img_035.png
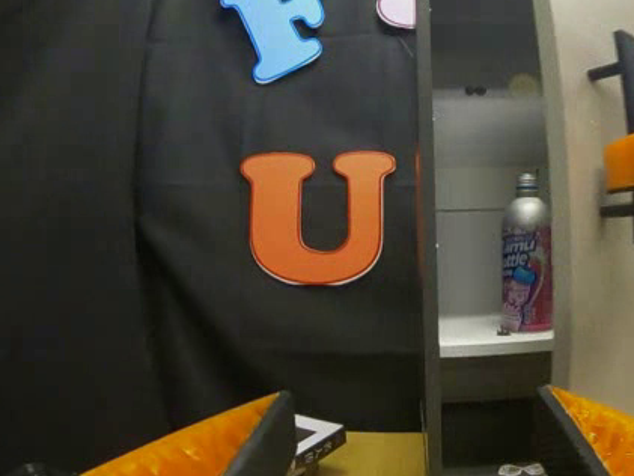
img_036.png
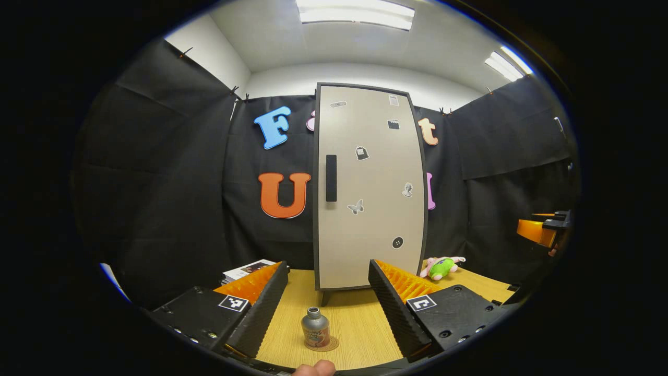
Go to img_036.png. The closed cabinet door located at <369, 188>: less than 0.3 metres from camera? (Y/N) N
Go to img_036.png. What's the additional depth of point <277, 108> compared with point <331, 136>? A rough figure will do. 0.52 metres
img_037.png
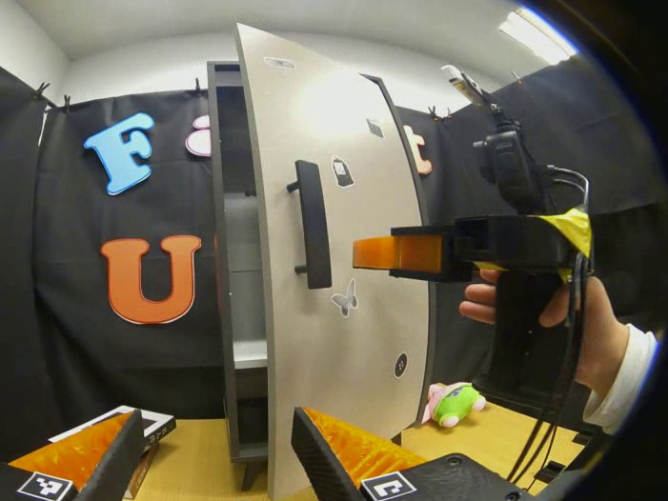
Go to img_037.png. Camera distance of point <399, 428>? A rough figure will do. 0.47 metres
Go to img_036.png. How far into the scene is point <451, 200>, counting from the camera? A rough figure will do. 1.01 metres
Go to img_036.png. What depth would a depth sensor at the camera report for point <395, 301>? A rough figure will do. 0.08 metres
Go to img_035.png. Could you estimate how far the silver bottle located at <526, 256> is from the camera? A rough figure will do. 0.48 metres
